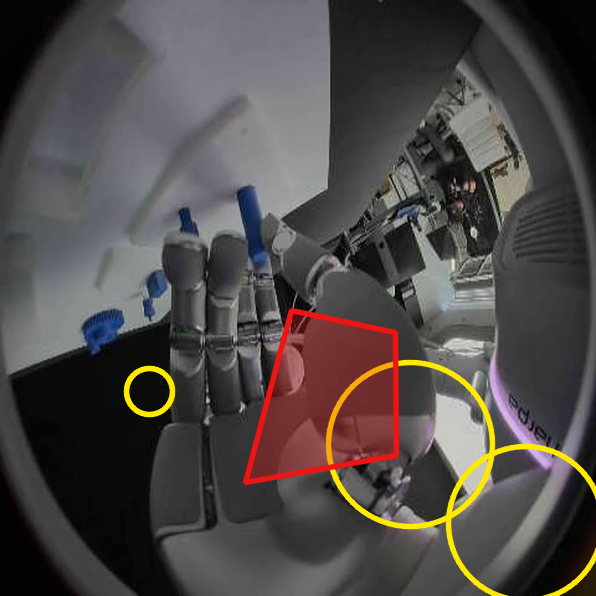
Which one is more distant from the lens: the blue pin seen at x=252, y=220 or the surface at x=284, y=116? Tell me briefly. It would be the blue pin seen at x=252, y=220.
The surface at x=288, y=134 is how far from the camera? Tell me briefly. Roughly 99 millimeters from the viewpoint.
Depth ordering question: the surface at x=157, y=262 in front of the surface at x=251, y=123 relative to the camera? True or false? false
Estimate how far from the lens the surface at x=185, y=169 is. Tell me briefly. Estimated at 73 millimeters.
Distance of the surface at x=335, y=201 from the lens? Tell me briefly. Estimated at 285 millimeters.
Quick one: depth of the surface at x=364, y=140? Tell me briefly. I'd estimate 146 millimeters.
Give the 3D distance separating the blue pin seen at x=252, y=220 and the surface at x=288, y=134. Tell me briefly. roughly 58 millimeters
